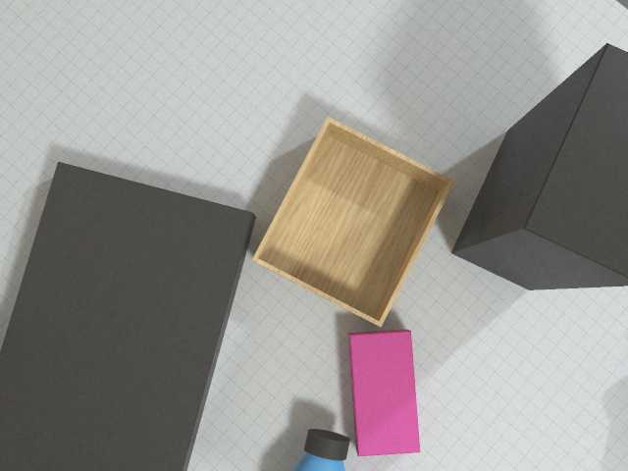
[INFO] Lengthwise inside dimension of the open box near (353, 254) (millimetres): 108
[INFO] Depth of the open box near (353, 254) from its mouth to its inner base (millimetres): 38
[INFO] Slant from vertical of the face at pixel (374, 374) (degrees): 90
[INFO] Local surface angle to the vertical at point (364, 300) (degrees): 90
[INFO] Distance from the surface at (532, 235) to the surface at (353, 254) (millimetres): 189
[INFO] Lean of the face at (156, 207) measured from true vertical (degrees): 90
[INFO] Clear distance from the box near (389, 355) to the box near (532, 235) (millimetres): 66
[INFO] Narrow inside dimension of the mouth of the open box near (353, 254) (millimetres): 94
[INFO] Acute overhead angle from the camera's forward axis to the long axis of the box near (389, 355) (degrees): 3
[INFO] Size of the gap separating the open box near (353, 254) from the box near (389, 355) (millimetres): 4
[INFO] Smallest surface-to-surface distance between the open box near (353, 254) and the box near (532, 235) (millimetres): 24
